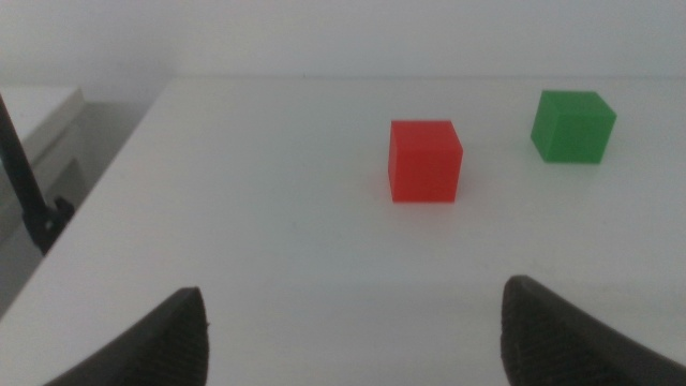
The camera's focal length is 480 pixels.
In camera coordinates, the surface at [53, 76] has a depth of 61.5 centimeters.
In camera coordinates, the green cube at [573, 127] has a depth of 42.7 centimeters.
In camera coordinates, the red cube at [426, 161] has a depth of 37.4 centimeters.
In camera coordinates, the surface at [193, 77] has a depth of 62.5 centimeters.
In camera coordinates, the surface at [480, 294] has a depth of 30.7 centimeters.
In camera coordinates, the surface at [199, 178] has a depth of 42.2 centimeters.
